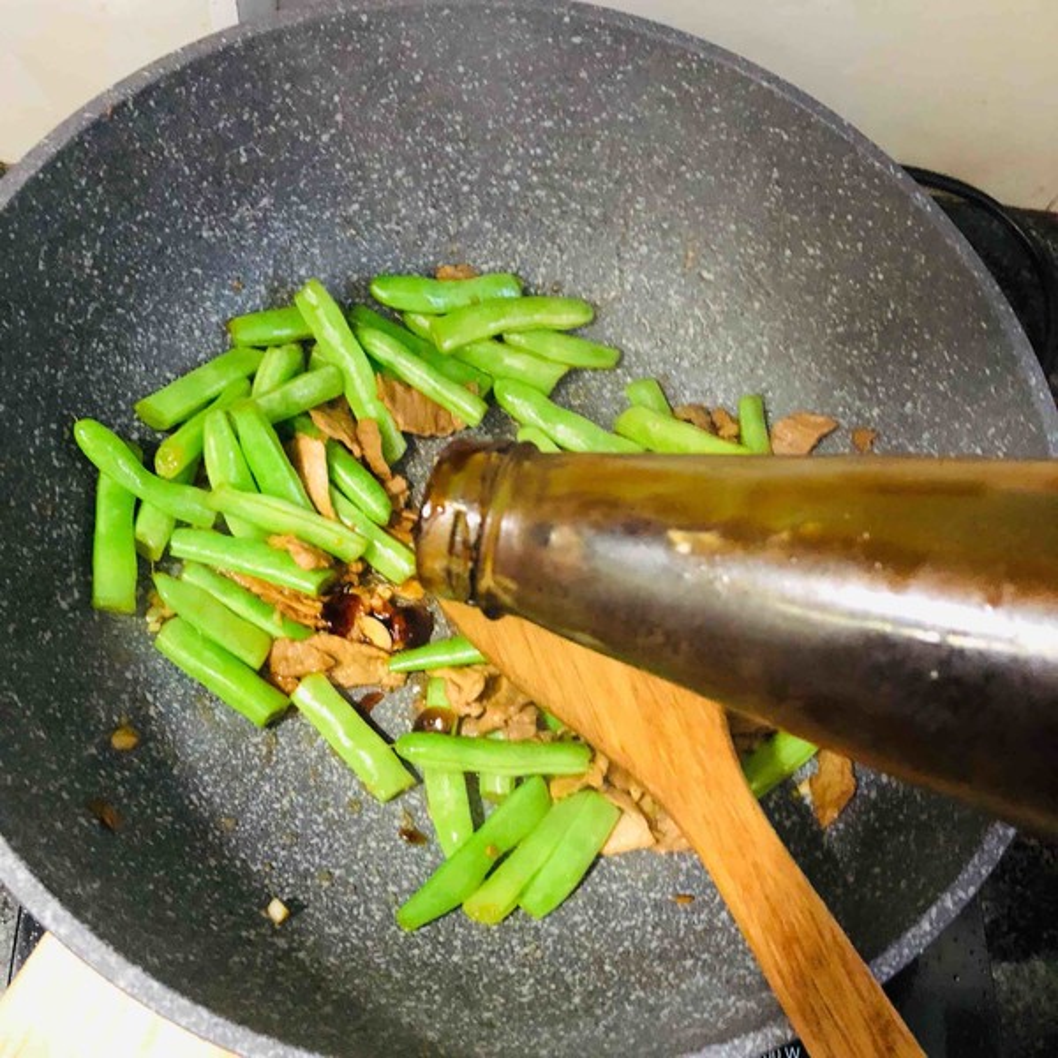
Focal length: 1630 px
**How long is the cut green bean near <494, 755> in reality? Use a full sentence.**
The estimate for the length of the cut green bean near <494, 755> is 5.3 centimetres.

**If you measured the bottle mouth with a tape, what would you get along its longest side? Use a full sentence.**
At its longest, the bottle mouth measures roughly 3.1 centimetres.

**Please report the distance between the lens and the bottle mouth. Use a full sentence.**
The bottle mouth lies at roughly 32.4 centimetres from the camera.

**How far does the camera sit from the meat slice near <283, 598>? Use a full sentence.**
The estimated depth of the meat slice near <283, 598> from the camera is 45.6 centimetres.

